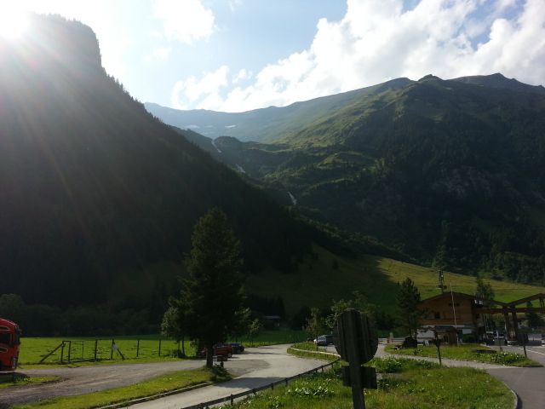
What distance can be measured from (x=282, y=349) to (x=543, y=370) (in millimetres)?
45654

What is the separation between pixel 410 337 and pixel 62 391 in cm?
4402

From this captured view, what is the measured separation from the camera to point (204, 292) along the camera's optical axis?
3628cm

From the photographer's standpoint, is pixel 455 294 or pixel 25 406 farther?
pixel 455 294

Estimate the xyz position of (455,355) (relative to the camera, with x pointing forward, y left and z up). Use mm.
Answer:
(39406, -17053, -14112)

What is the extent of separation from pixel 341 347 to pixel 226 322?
29660 millimetres

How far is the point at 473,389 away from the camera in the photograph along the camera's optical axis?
18.8 meters

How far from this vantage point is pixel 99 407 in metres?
19.2

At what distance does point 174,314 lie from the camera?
3672 centimetres

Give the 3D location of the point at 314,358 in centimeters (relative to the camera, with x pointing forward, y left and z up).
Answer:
(4753, -475, -1731)

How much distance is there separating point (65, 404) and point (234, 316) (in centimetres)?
1790

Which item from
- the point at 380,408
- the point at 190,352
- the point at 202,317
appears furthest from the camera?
the point at 190,352

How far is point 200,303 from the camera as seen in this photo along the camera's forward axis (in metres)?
35.9

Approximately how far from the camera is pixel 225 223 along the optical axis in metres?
38.9

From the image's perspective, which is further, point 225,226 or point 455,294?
point 455,294

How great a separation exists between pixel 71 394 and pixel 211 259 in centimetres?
1609

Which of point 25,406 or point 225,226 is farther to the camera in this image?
point 225,226

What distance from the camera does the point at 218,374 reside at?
106ft

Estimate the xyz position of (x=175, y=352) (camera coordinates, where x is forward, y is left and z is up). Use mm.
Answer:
(56156, 12859, -19657)

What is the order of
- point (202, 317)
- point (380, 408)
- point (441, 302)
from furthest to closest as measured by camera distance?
point (441, 302), point (202, 317), point (380, 408)

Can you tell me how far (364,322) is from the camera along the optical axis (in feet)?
24.7

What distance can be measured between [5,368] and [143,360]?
684 inches

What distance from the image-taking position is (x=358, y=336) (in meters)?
7.54
